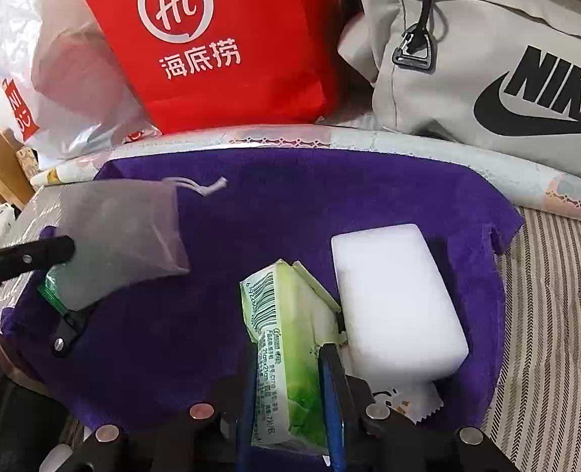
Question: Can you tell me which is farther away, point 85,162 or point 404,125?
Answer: It's point 85,162.

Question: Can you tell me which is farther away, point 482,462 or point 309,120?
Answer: It's point 309,120.

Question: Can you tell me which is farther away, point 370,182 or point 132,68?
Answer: It's point 132,68.

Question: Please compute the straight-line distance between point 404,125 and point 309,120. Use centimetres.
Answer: It comes to 9.9cm.

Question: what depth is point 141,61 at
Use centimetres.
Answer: It's 27.4cm away.

